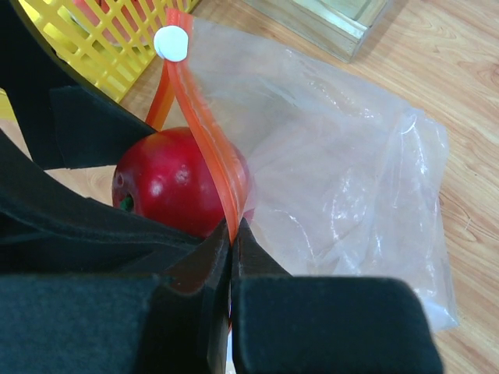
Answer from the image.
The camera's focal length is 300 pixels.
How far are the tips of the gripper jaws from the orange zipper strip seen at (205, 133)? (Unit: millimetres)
It's 46 millimetres.
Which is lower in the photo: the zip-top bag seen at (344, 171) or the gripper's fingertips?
In the photo, the gripper's fingertips appear lower than the zip-top bag seen at (344, 171).
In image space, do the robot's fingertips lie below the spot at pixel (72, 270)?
No.
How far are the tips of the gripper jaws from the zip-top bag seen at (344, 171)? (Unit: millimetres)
It's 208 millimetres.
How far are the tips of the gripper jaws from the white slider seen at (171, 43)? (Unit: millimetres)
It's 91 millimetres.
